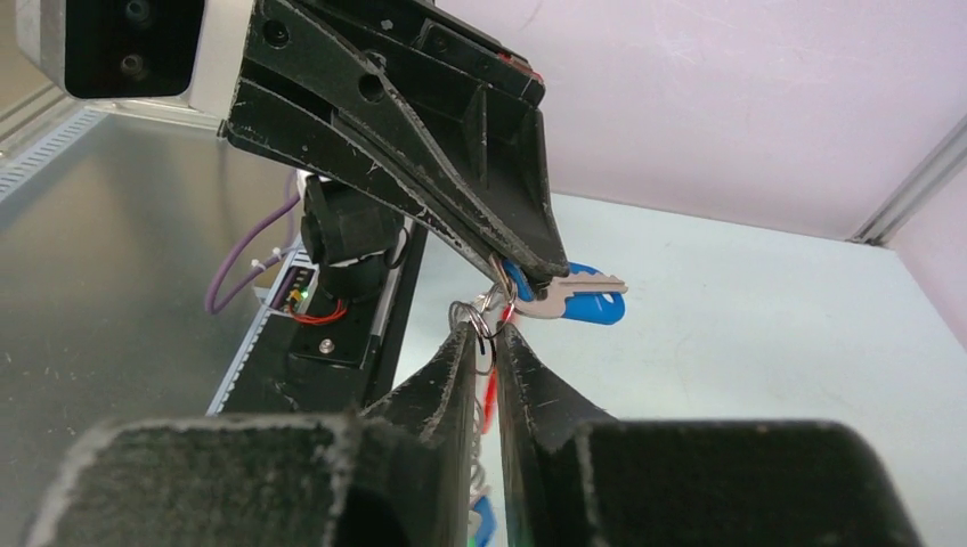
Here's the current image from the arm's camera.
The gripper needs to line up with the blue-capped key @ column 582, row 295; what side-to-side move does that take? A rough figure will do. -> Right 0.03 m.
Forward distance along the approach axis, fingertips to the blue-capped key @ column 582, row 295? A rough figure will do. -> 0.01 m.
